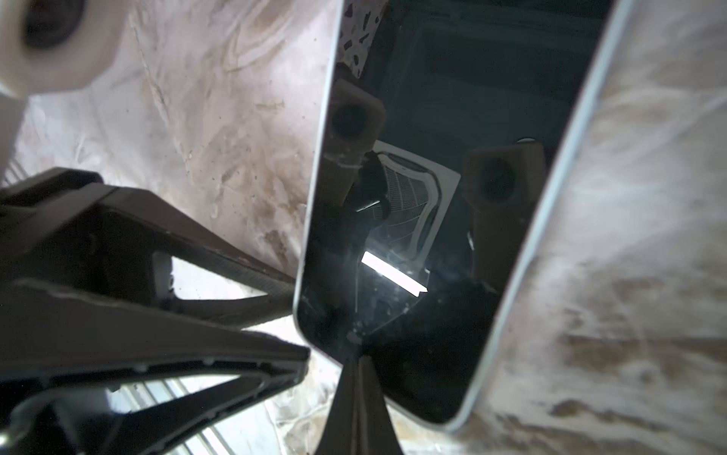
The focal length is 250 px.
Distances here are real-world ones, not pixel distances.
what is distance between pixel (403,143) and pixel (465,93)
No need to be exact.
About 1 in.

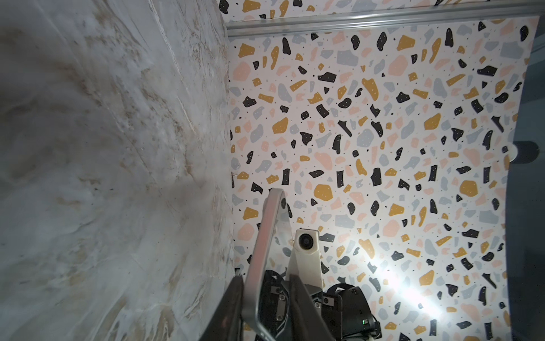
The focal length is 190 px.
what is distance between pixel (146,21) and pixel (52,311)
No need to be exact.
About 10 in.

